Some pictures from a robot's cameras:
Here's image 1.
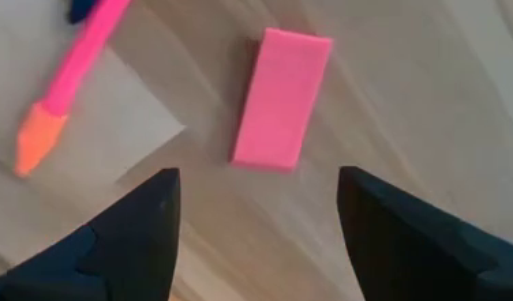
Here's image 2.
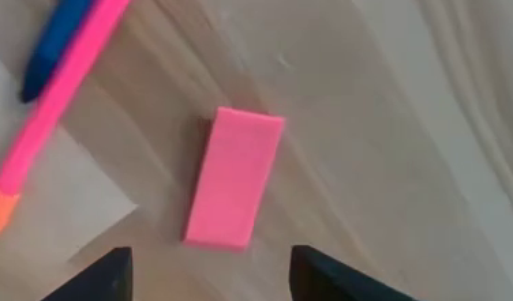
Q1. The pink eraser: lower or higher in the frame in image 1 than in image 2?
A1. higher

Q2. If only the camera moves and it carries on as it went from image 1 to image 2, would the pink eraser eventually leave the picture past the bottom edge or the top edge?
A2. the bottom edge

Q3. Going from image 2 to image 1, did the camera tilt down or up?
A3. down

